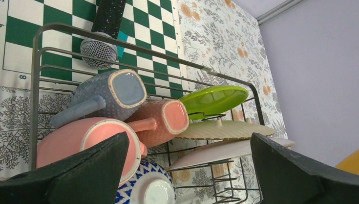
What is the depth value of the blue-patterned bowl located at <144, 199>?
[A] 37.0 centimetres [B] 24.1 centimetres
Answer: [B]
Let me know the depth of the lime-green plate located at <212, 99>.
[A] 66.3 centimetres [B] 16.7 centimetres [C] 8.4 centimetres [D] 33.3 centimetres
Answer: [D]
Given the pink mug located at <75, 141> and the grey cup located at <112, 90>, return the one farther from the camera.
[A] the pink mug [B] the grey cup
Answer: [B]
